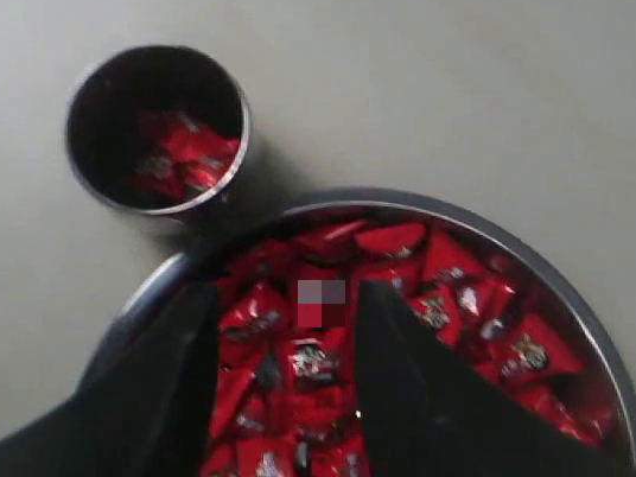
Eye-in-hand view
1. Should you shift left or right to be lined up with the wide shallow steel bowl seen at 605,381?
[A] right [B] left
A
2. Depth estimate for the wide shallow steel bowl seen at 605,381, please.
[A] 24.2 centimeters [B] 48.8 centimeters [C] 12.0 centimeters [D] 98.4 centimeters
A
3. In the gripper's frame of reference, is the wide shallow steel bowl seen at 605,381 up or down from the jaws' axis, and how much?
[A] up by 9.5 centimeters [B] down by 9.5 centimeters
B
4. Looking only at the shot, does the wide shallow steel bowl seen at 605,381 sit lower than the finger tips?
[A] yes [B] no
A
